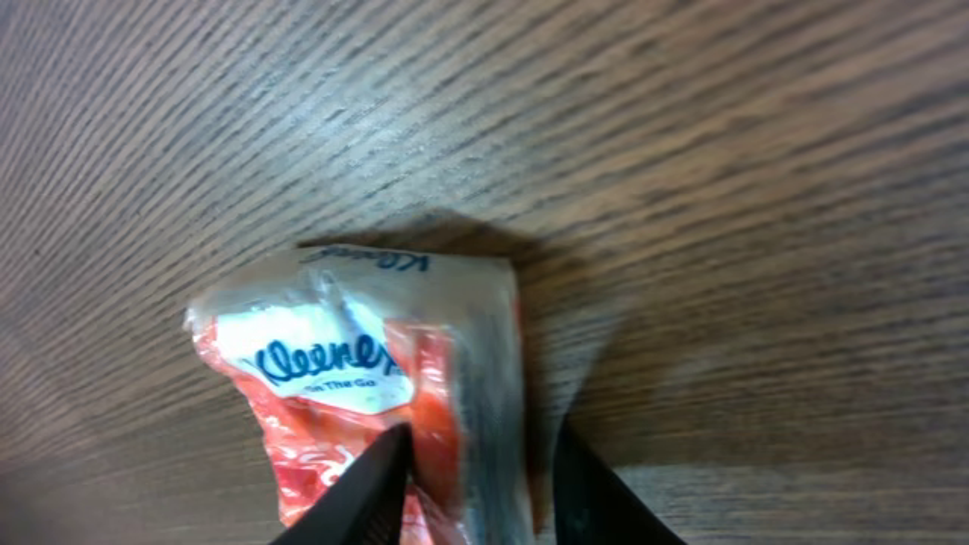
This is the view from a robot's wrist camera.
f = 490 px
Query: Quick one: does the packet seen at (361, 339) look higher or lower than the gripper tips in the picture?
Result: Higher.
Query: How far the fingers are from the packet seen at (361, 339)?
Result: Approx. 0.03 metres.
